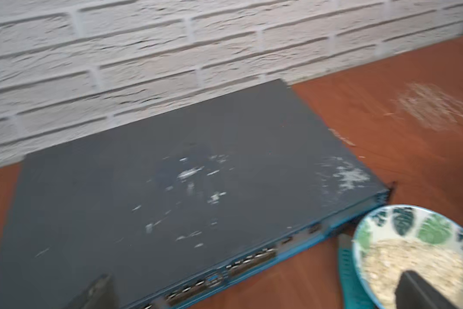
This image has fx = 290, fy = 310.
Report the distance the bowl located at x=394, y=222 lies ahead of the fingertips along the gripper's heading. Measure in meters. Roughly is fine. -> Still 0.17m.
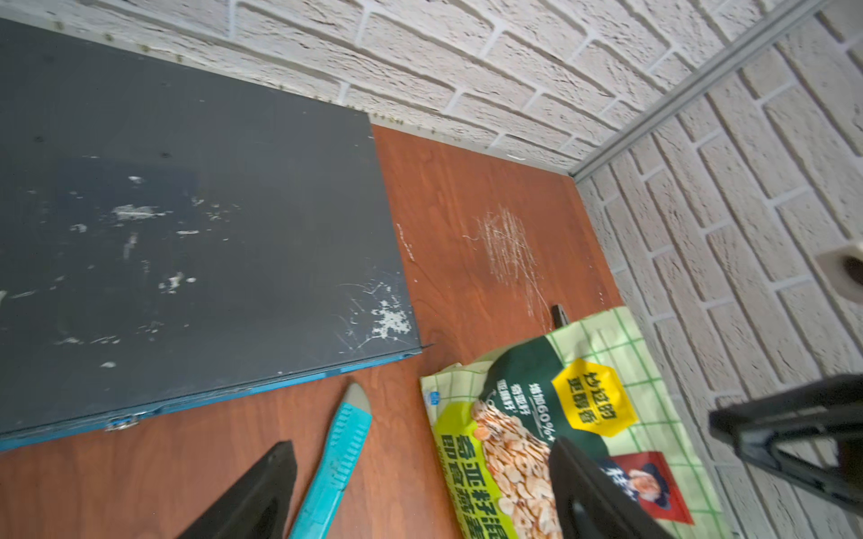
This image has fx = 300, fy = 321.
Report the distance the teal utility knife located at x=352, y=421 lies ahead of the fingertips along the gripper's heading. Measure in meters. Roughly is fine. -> Still 0.13m.
